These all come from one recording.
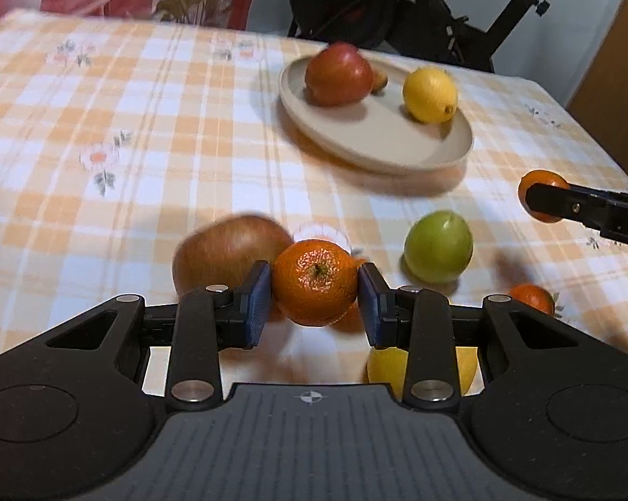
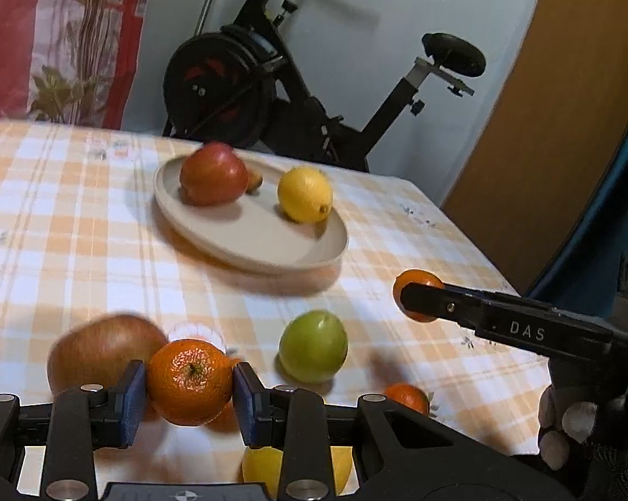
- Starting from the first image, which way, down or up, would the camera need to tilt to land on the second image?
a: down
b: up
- b
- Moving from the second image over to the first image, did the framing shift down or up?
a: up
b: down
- b
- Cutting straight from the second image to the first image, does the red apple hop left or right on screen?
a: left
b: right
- b
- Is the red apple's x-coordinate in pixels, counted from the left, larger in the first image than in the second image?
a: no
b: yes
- b
